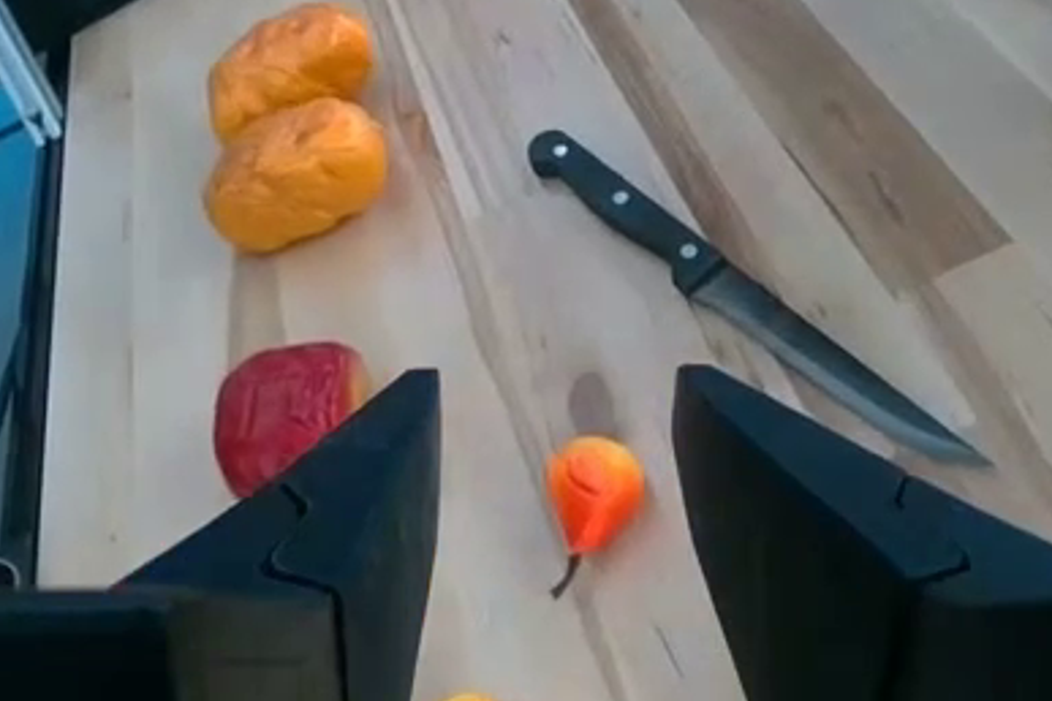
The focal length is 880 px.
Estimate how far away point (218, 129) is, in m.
0.44
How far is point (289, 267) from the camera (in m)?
0.42
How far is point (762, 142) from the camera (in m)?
0.35
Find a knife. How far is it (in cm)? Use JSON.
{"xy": [708, 278], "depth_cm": 32.3}
